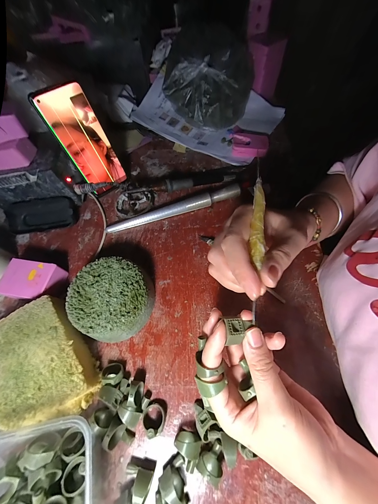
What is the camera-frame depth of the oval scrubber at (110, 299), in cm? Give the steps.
Opposite edges: (65, 299), (155, 299)
True span across the line of sight ≈ 12.1 cm
Span in the image = 155 − 65 = 90 px
Focal length ≈ 200 px
Distance = focal length × true span / span in the image = 200 × 12.1 / 90 = 26.9 cm
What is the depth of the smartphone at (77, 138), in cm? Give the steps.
Opposite edges: (51, 87), (117, 181)
True span across the line of sight ≈ 18.9 cm
Span in the image = √((117 − 51)² + (181 − 87)²) = 115 px
Distance = focal length × true span / span in the image = 200 × 18.9 / 115 = 32.9 cm
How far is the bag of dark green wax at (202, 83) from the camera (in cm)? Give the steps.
Opposite edges: (210, 23), (210, 129)
True span across the line of sight ≈ 22.1 cm
Span in the image = 129 − 23 = 106 px
Distance = focal length × true span / span in the image = 200 × 22.1 / 106 = 41.7 cm
